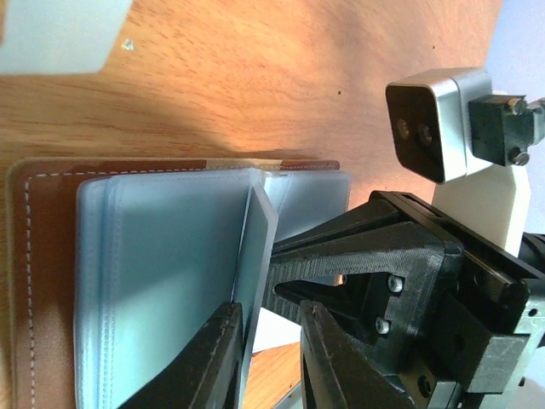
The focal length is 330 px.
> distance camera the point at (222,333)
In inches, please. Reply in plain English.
Around 2.9 inches.
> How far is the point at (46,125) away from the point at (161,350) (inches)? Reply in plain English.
Looks like 3.1 inches.
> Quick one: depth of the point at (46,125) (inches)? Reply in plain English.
Approximately 3.1 inches.
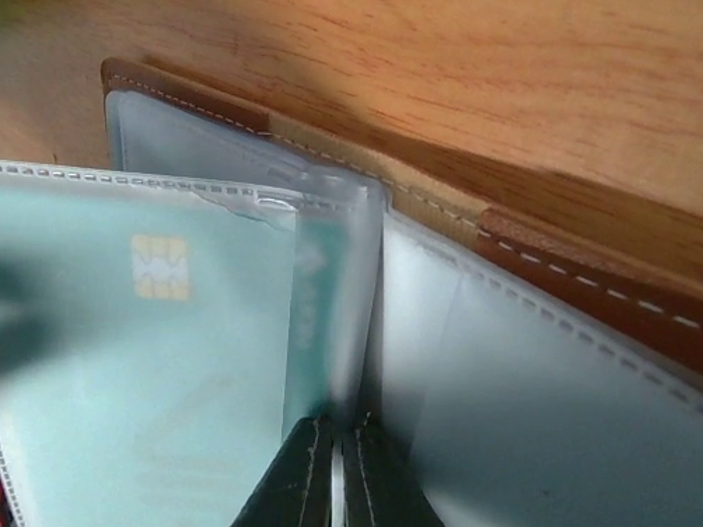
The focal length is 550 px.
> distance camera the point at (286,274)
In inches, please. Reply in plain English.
Around 3.2 inches.
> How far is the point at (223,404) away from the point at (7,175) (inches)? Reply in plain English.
Looks like 2.0 inches.
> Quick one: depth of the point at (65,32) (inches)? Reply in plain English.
Approximately 5.7 inches.
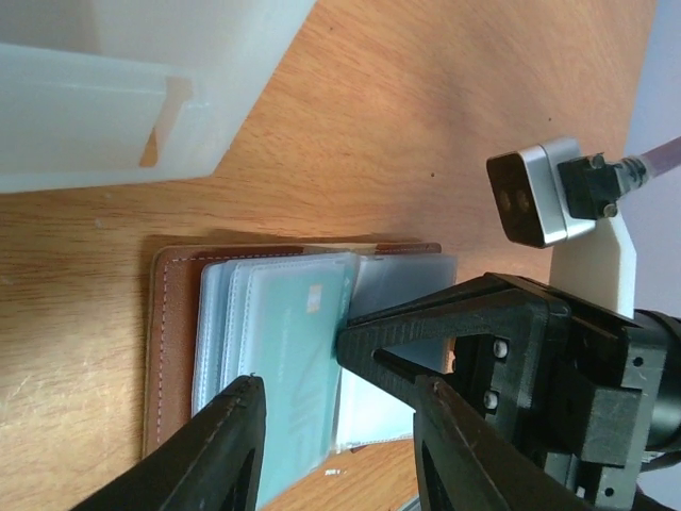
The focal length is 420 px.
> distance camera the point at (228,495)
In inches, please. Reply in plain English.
Around 3.1 inches.
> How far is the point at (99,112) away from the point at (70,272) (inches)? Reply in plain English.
Looks like 2.2 inches.
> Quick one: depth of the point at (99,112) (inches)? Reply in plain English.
Approximately 2.6 inches.
